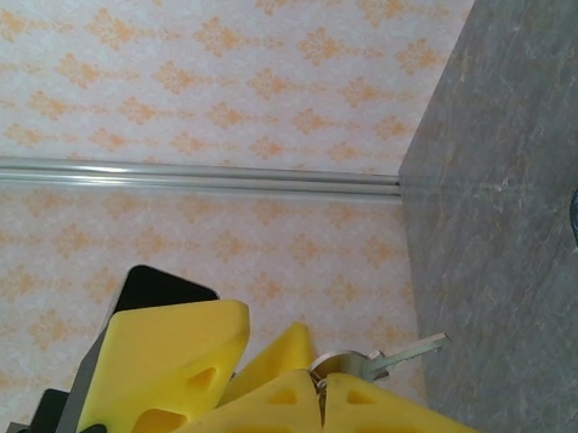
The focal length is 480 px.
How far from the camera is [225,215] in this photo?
81.3cm

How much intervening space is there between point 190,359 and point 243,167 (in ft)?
2.402

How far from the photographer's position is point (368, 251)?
795 millimetres

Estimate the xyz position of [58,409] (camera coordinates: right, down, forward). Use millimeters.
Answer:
(-73, 61, 155)

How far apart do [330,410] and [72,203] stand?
0.820 metres

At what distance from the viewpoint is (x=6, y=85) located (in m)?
0.665

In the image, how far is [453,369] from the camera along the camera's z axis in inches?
20.61

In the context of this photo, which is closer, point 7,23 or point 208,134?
point 7,23

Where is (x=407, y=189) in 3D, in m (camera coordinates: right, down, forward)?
(0.185, -0.042, 0.729)

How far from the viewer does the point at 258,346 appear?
71.4 centimetres

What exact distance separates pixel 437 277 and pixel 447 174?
129 millimetres

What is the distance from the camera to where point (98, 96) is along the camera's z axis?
2.228 feet

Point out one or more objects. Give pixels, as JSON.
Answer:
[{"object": "thin silvery metal key", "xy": [389, 357]}]

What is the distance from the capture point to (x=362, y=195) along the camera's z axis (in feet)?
2.733

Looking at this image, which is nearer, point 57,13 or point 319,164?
point 57,13

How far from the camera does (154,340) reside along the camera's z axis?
0.365 feet

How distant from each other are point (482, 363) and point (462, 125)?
0.259 metres

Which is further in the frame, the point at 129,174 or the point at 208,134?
the point at 129,174
